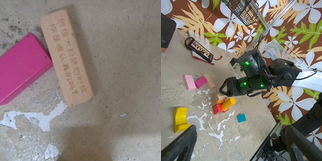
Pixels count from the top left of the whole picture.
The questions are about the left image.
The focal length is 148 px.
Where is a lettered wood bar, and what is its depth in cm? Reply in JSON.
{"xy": [67, 56], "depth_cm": 12.6}
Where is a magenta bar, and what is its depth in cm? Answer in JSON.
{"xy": [13, 70], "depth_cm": 12.5}
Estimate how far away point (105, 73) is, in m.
0.141
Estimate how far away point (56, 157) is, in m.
0.145
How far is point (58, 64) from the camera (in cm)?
12.6
